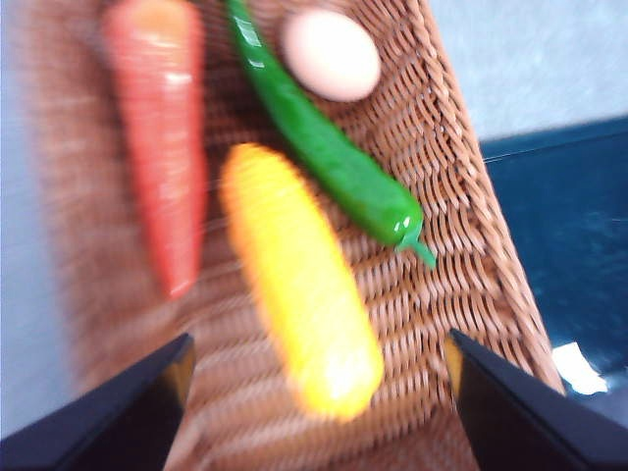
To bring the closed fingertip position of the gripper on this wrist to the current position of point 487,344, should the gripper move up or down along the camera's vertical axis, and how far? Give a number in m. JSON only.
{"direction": "down", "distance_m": 0.025}

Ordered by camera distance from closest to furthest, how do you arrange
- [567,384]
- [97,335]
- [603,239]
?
1. [97,335]
2. [567,384]
3. [603,239]

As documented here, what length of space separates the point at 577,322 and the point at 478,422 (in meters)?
0.217

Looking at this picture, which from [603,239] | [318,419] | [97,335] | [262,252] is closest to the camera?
[97,335]

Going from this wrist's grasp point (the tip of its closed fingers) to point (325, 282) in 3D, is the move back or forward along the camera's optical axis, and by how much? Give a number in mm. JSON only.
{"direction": "forward", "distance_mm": 80}

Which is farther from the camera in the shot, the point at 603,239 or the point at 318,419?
the point at 603,239

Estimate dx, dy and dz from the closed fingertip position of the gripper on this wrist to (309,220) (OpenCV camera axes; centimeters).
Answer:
(-0.7, -3.7, 8.9)

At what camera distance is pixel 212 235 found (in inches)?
9.66

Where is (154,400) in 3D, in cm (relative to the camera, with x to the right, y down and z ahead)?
(-3.7, 3.6, 9.8)

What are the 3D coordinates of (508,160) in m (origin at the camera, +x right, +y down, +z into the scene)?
(0.123, -0.050, 0.295)

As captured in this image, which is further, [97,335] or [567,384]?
[567,384]

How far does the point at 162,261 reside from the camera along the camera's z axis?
0.217m

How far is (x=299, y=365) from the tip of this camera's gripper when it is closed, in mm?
80

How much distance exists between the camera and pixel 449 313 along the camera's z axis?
237 millimetres

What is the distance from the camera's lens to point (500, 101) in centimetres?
30.6

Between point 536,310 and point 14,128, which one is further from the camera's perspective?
point 14,128

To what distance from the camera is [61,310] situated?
0.786 ft

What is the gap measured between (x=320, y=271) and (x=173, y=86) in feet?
0.369

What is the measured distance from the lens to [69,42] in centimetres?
21.0

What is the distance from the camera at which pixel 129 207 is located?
0.216 metres

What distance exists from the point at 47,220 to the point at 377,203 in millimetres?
181

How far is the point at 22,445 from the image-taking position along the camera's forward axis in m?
0.072

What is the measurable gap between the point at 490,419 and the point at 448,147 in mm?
163

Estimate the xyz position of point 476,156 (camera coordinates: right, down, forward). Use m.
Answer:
(0.078, -0.040, 0.225)

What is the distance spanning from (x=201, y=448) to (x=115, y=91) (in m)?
0.185

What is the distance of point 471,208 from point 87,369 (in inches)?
7.36

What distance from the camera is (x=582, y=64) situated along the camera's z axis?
32.5 cm
